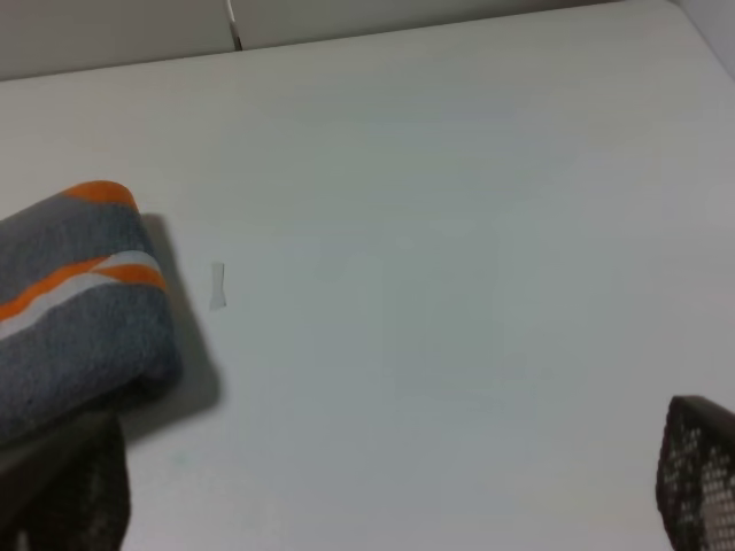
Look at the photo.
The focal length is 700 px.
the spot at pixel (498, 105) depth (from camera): 0.59 meters.
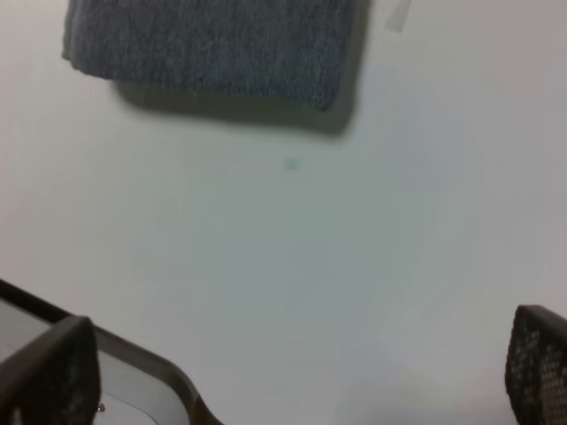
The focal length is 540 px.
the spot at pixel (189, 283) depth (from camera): 0.36 meters.
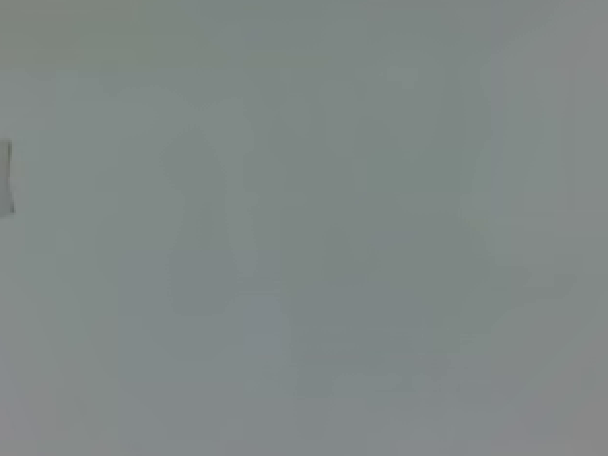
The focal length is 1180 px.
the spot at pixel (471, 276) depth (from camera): 0.44 meters.
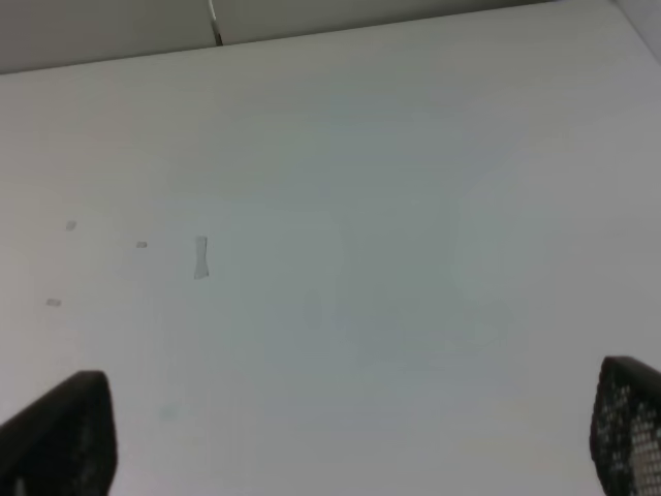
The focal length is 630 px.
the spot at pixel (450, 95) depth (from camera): 0.59 meters.
